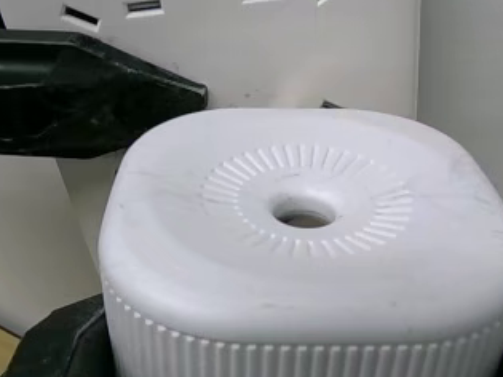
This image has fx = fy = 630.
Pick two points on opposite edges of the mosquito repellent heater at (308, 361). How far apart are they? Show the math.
Real span ≈ 4.9 cm
Endpoints: (115, 361), (499, 361)
Apparent span = 499 − 115 = 384 px
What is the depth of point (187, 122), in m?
0.106
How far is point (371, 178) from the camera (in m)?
0.094
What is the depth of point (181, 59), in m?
0.146
